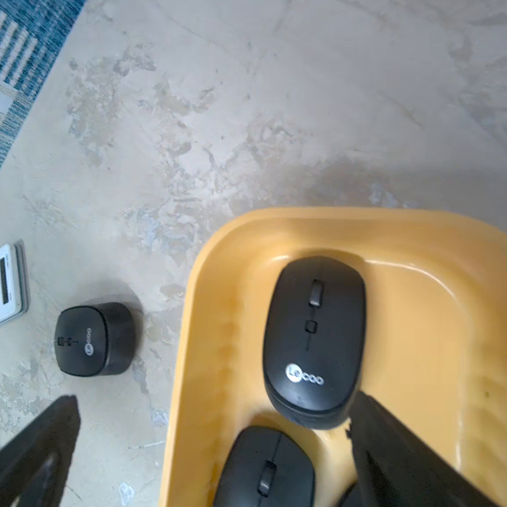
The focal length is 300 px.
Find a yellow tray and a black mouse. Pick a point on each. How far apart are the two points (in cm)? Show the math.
Yellow tray: at (474, 362), depth ≈ 16.4 cm
Black mouse: at (313, 348), depth ≈ 17.5 cm
Difference in the image plane ≈ 8.6 cm
Depth difference = 17.5 - 16.4 = 1.1 cm
Total distance = √(difference in the image plane² + depth difference²) = √(8.6² + 1.1²) = 8.7 cm
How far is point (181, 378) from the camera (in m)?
0.176
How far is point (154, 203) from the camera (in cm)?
28.1
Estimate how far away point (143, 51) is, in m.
0.311
